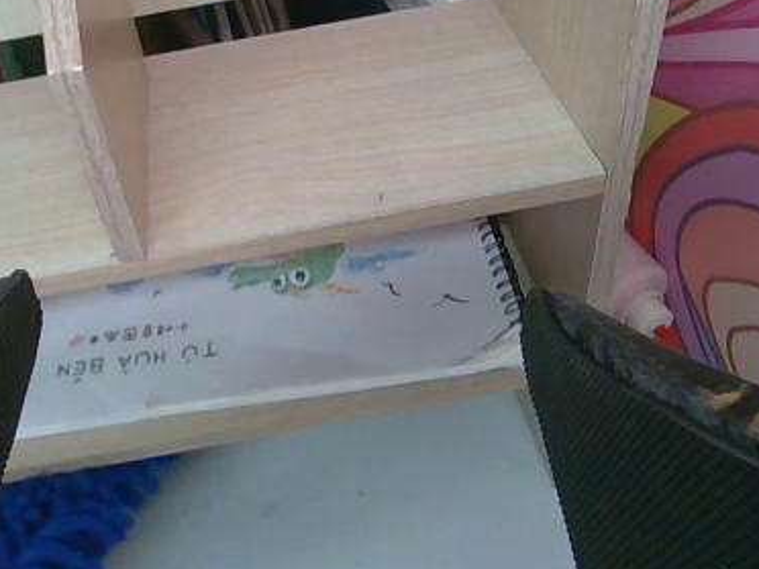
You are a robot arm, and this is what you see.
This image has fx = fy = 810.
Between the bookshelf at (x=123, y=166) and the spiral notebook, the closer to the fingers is the bookshelf.
